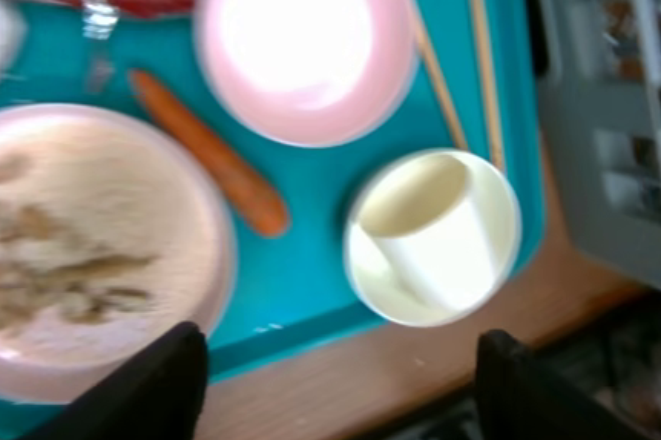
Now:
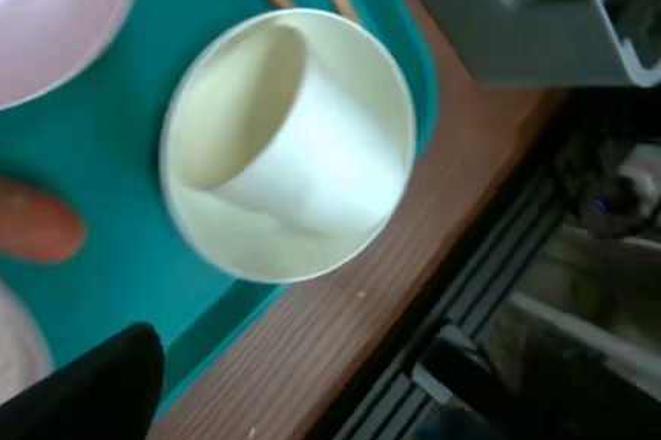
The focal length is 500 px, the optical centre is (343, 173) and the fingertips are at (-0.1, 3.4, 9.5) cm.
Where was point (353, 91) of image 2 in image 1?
[485, 218]
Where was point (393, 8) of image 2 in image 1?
[530, 174]
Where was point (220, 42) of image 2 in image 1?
[414, 154]
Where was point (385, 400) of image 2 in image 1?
out of view
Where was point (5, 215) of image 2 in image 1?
[257, 197]
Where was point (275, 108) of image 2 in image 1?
[434, 210]
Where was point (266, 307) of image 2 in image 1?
[358, 331]
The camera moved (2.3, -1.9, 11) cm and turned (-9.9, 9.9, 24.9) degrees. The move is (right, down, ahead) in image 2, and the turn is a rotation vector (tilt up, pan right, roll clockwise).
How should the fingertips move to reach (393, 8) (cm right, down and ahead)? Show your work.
Match in image 1: (530, 174)
Lens distortion: small
Without the rotation = (530, 174) rotated by (9.9, -9.9, -24.9) degrees = (408, 31)
Disparity in y = 31 − 8 = 23 px
Pixels from centre = 31 − 173 = -142 px
Depth = (focal length × move down − pixels from centre × move ahead) ÷ disparity = (500 × (-1.9) − (-142) × 11) ÷ 23 = (-950 − (-1562)) ÷ 23 = 612 ÷ 23 = 26.6 cm
Right of the camera = (x − centre x) × depth ÷ focal length = (393 − 343) × 26.6 ÷ 500 = 2.7 cm
Down from the camera = (y − centre y) × depth ÷ focal length = (8 − 173) × 26.6 ÷ 500 = -8.8 cm
From the fingertips = (right, down, depth) − fingertips = (2.7, -8.8, 26.6) − (-0.1, 3.4, 9.5) = (2.8, -12.2, 17.1) cm
Is that point where the fingertips would close? no
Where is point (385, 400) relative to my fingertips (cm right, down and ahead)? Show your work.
Match in image 1: out of view, so can't triangulate
Estimated depth ≈ 32.6 cm
Right of the camera ≈ 2.7 cm
Down from the camera ≈ 15.0 cm
From the fingertips = (right, down, depth) − fingertips = (2.7, 15.0, 32.6) − (-0.1, 3.4, 9.5) = (2.8, 11.6, 23.1) cm
Is that point where the fingertips would close? no
